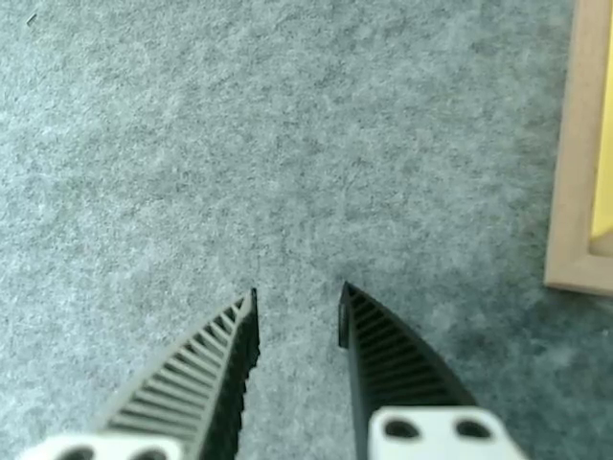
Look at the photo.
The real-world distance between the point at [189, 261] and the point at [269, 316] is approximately 4.4 cm.
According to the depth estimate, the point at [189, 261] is 18.0 cm from the camera.
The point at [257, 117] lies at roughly 18.7 cm from the camera.
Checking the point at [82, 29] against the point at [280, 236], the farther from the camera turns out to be the point at [82, 29].
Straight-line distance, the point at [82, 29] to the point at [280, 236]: 17.8 cm.
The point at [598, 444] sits 12.0 cm from the camera.
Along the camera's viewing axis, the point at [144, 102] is 21.2 cm out.
